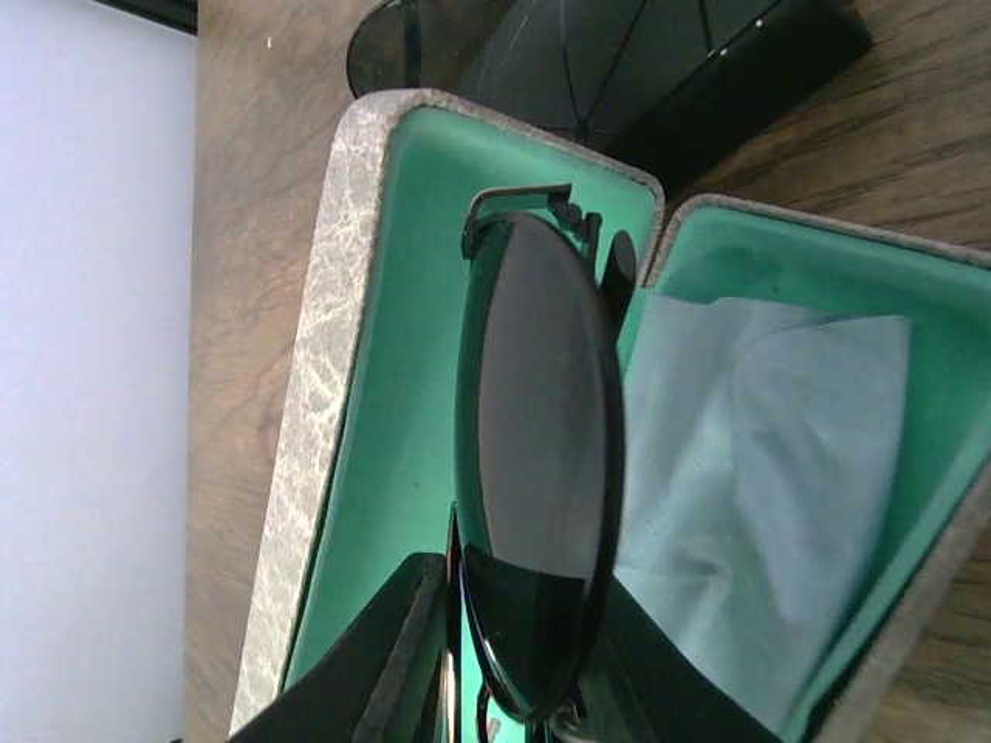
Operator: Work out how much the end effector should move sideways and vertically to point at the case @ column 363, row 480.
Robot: Roughly 23 millimetres to the left and 13 millimetres up.
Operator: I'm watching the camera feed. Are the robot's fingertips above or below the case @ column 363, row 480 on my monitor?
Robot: The robot's fingertips appear below the case @ column 363, row 480 in the image.
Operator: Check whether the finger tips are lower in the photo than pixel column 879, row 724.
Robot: No.
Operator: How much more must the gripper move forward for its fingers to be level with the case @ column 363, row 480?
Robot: 11 millimetres along the approach axis.
